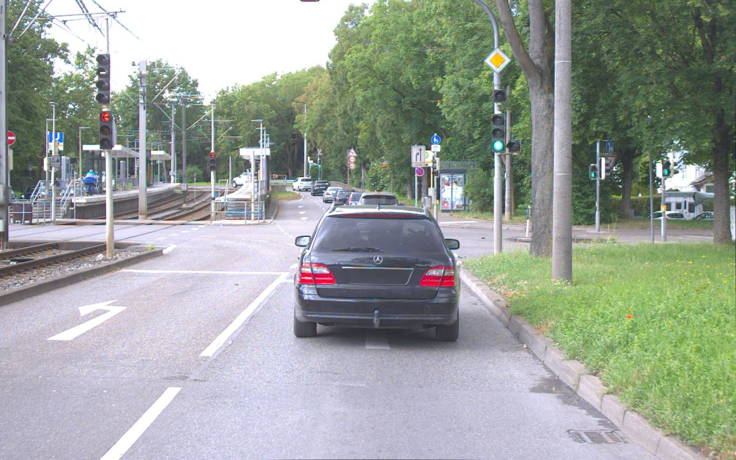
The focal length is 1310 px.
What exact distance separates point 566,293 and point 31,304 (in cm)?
706

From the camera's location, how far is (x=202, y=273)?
24.2 meters

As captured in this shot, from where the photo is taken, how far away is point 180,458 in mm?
7936

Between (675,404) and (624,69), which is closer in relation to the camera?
(675,404)

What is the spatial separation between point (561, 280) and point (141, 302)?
6351 millimetres

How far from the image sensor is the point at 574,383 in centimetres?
1147

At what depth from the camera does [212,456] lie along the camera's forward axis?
8082 mm

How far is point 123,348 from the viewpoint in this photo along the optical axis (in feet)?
43.2

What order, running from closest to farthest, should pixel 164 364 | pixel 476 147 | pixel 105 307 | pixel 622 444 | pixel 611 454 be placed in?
pixel 611 454 < pixel 622 444 < pixel 164 364 < pixel 105 307 < pixel 476 147

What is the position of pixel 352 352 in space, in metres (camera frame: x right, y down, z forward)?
(-0.13, 1.28, 13.38)

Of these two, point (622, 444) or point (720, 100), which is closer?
point (622, 444)

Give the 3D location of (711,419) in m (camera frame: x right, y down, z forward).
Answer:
(2.10, 1.17, 7.96)

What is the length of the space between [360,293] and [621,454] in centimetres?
492

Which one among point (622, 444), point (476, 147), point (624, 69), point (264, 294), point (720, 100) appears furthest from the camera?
point (476, 147)

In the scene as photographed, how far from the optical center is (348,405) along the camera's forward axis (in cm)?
989

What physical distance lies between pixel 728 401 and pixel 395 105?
70.8m

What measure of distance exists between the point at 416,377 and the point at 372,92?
6809 cm

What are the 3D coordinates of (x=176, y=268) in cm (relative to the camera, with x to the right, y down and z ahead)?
(-362, 83, 2520)

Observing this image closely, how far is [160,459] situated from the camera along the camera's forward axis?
7.93 metres

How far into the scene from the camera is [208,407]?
32.0 feet

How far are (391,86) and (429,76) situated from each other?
3207 millimetres

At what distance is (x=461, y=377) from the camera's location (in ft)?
39.0

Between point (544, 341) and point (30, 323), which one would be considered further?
point (30, 323)
